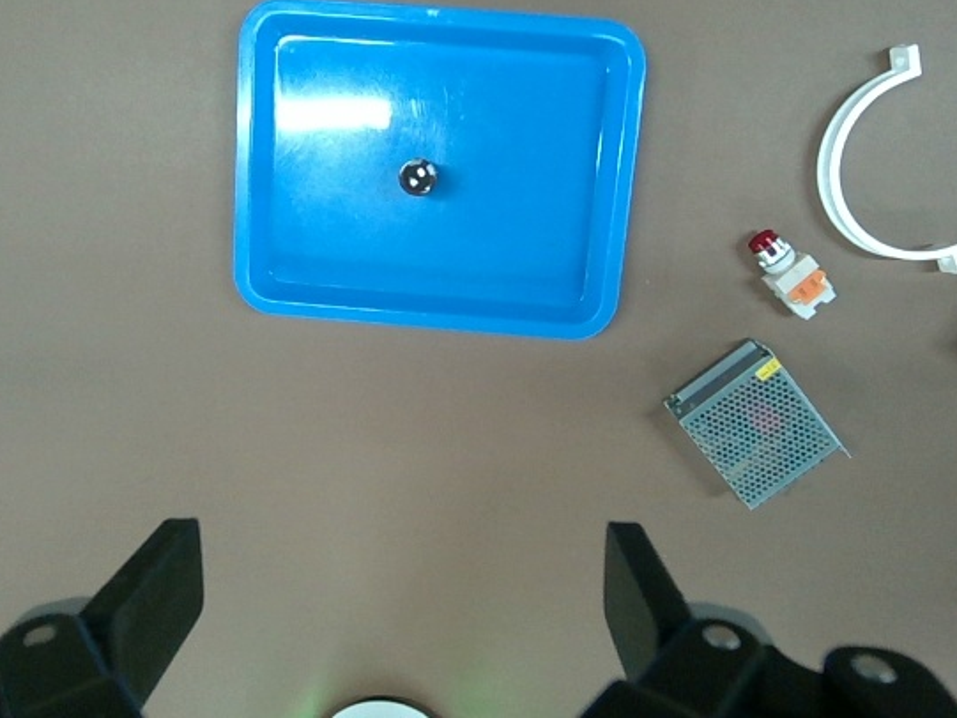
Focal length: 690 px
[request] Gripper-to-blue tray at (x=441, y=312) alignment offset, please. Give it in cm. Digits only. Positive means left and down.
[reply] -0.5, -1.4
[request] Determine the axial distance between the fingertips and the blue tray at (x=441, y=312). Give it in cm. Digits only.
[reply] 43.8
